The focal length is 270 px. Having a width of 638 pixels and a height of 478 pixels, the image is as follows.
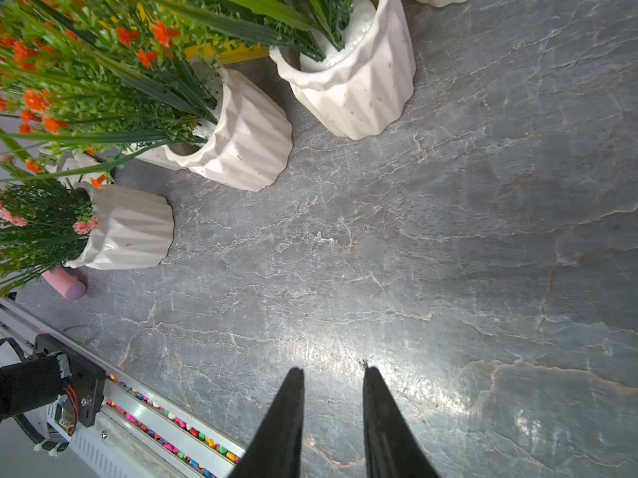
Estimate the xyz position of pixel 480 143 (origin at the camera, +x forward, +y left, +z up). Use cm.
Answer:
(18.9, -11.8, 6.5)

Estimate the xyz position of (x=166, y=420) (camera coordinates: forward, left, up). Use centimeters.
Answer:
(31.8, 17.4, -19.3)

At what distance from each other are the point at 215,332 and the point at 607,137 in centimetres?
35.3

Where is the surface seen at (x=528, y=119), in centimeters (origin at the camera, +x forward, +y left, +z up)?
(17.6, -14.4, 7.6)

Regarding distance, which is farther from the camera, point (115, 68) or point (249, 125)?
point (249, 125)

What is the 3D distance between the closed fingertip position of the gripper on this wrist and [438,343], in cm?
12.9

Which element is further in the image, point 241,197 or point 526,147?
point 241,197

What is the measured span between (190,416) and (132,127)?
280 mm

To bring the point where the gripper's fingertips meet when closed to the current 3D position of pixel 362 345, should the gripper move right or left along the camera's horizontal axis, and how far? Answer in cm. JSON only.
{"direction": "right", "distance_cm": 3.1}

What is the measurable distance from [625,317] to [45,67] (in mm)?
337

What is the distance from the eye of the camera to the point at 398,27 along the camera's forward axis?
0.531 feet

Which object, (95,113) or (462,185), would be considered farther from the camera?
(462,185)

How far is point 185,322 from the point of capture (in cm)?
31.5

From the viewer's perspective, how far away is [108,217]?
0.281m

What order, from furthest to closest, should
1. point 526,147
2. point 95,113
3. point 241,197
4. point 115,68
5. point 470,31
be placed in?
point 241,197 → point 470,31 → point 526,147 → point 95,113 → point 115,68

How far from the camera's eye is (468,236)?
0.618ft

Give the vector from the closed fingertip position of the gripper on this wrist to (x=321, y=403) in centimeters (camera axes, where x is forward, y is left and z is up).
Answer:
(13.5, 0.2, -8.2)

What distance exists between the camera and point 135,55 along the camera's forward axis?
5.27 inches

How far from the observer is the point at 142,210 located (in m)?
0.309

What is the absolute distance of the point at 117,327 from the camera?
14.73 inches

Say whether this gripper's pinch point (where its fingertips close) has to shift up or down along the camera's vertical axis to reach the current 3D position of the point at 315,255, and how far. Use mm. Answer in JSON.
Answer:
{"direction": "up", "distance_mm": 35}

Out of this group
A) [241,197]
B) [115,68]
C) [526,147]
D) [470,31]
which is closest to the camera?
[115,68]

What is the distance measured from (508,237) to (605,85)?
105 mm

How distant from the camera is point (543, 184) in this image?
0.170 metres

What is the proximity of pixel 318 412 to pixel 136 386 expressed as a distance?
0.255 metres

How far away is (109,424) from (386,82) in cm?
48.7

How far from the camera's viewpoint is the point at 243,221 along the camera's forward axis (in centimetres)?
28.7
